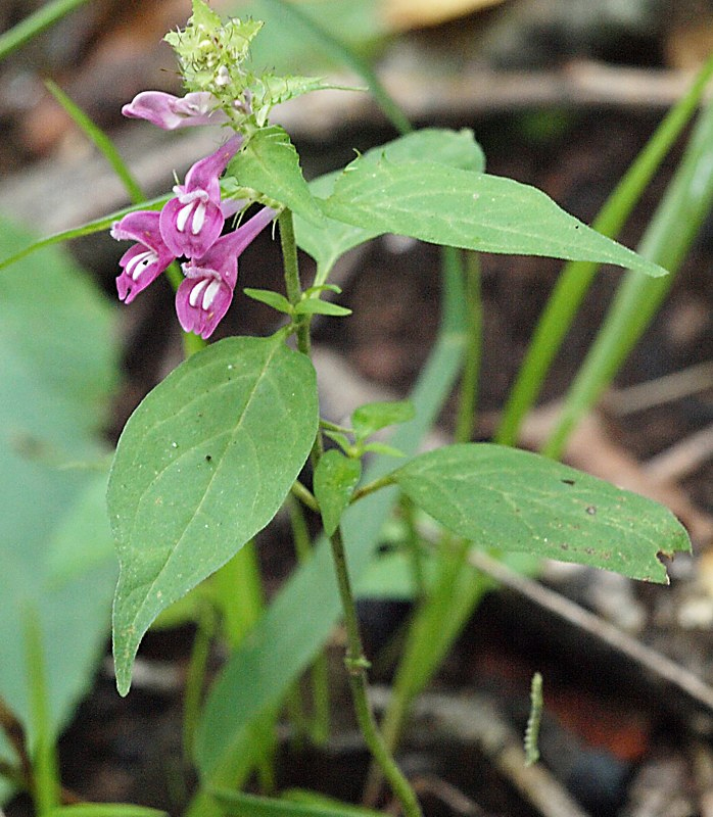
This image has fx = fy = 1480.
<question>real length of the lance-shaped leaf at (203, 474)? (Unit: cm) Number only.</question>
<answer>5.2</answer>
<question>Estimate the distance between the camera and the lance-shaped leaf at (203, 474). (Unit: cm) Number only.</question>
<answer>20.3</answer>
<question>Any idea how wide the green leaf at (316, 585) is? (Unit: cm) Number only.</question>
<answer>1.1</answer>
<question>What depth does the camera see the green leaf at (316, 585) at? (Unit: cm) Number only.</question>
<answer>28.5</answer>
